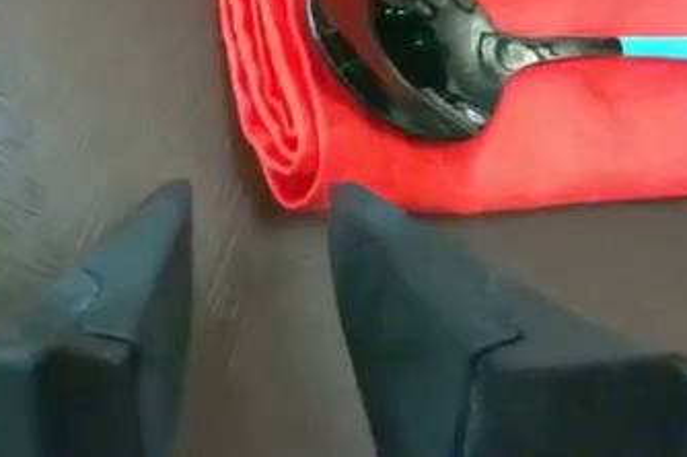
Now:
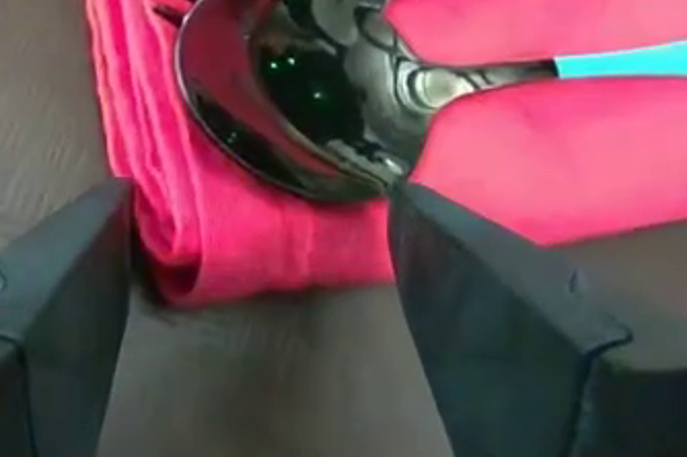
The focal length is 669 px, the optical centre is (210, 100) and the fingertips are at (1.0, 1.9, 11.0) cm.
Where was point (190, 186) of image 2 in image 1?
[309, 109]
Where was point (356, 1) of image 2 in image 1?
out of view
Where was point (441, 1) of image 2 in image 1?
out of view
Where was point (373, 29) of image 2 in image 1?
out of view
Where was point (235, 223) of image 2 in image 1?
[346, 143]
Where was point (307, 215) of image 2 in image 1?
[403, 145]
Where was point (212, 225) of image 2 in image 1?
[327, 143]
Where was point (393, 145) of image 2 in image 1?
[474, 97]
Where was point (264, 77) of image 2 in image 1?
[376, 24]
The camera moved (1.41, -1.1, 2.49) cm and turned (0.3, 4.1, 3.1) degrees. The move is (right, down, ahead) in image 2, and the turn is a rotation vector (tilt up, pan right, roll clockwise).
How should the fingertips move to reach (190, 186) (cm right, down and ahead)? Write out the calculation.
Same point in image 1: (309, 109)
Lens distortion: small
Without the rotation = (309, 109) rotated by (-0.3, -4.1, -3.1) degrees = (261, 108)
Parallax in y = 108 - 186 = -78 px
Pixels from centre = 108 - 100 = 8 px
Depth = (focal length * move down - pixels from centre * move ahead) / parallax = (669 * (-1.1) - 8 * 2.49) / (-78) = (-735.9 - 19.92) / (-78) = -755.82 / (-78) = 9.7 cm
Right of the camera = (x - centre x) * depth / focal length = (190 - 210) * 9.7 / 669 = -0.3 cm
Down from the camera = (y - centre y) * depth / focal length = (186 - 100) * 9.7 / 669 = 1.2 cm
From the fingertips = (right, down, depth) - fingertips = (-0.3, 1.2, 9.7) - (1.0, 1.9, 11.0) = (-1.3, -0.7, -1.3) cm
Between the fingers? maybe
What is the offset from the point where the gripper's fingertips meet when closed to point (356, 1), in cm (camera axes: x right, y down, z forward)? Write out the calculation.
Same point in image 1: out of view, so can't triangulate
Depth by eye ~ 12.7 cm
Right of the camera = (x - centre x) * depth / focal length = (356 - 210) * 12.7 / 669 = 2.8 cm
Down from the camera = (y - centre y) * depth / focal length = (1 - 100) * 12.7 / 669 = -1.9 cm
From the fingertips = (right, down, depth) - fingertips = (2.8, -1.9, 12.7) - (1.0, 1.9, 11.0) = (1.8, -3.8, 1.7) cm
Between the fingers? no
